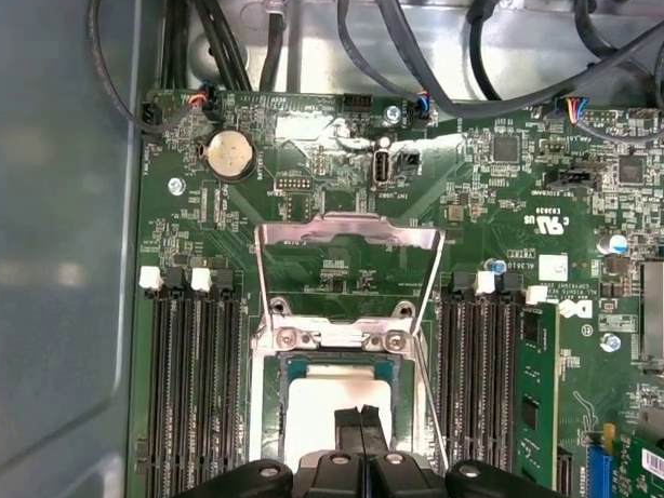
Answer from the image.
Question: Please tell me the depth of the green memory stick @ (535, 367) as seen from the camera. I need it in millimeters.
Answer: Approximately 168 mm.

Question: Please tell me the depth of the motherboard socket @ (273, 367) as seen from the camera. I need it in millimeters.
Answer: 184 mm from the camera.

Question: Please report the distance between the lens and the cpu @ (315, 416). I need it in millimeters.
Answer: Roughly 177 mm from the viewpoint.

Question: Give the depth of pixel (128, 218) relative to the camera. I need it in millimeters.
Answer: Its depth is about 181 mm.

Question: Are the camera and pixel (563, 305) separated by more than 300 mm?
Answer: No.

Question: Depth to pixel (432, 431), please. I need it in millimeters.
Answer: Estimated at 184 mm.

